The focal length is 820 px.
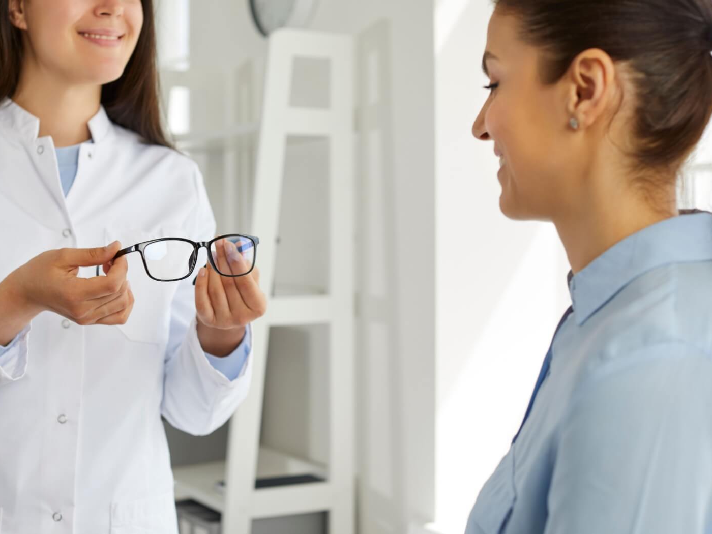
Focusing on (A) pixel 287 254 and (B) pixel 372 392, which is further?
(A) pixel 287 254

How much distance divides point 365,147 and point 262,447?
1.22 m

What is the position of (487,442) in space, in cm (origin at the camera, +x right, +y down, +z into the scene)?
(35, 46, 219)

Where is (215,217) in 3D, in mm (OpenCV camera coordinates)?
(-591, -208, 3448)

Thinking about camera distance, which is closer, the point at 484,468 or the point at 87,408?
the point at 87,408

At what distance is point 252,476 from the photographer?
223 cm

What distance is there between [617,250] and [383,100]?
156cm

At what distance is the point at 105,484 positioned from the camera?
1.19m

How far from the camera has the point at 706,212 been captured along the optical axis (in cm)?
79

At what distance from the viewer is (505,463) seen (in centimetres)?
81

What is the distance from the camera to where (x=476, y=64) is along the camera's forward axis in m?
2.12

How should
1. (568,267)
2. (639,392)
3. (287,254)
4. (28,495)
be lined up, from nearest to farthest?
(639,392), (28,495), (568,267), (287,254)

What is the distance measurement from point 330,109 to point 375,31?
0.24 m

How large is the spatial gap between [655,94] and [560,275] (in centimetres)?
152

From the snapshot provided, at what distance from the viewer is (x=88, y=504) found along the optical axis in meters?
1.17

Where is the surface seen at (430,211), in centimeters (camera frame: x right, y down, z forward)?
(19, -14, 211)

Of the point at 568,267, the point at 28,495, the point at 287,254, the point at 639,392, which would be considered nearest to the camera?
the point at 639,392

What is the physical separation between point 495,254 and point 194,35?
1.99m

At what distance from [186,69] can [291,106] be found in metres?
0.95

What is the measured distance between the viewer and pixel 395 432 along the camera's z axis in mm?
2238

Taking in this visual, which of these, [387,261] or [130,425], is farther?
[387,261]

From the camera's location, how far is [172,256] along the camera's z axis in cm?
114

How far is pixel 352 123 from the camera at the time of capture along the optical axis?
7.68 feet
